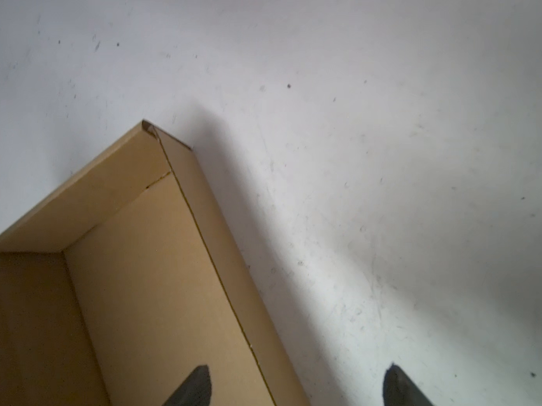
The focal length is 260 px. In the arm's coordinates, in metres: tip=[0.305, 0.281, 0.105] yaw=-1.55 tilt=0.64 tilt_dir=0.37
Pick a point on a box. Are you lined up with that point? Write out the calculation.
Box: at (114, 297)
Going straight down, the gripper lands at: (328, 323)
Error right in the image: about -0.189 m
Error up in the image: about 0.013 m
Image right, in the arm's axes = (cos(yaw), sin(yaw)) = (cos(-1.55), sin(-1.55)) = (0.021, -1.000)
Image up, in the arm's axes = (-sin(yaw), cos(yaw)) = (1.000, 0.021)
Move = error right * image right + error up * image up = -0.189 * (0.021, -1.000) + 0.013 * (1.000, 0.021) = (0.009, 0.189) m
New position = tip + move = (0.305, 0.281) + (0.009, 0.189) = (0.314, 0.470) m
Distance to move = sqrt(0.009^2 + 0.189^2) = 0.189 m
Lined up (within 0.02 m)? 0.189 >= 0.02, so no
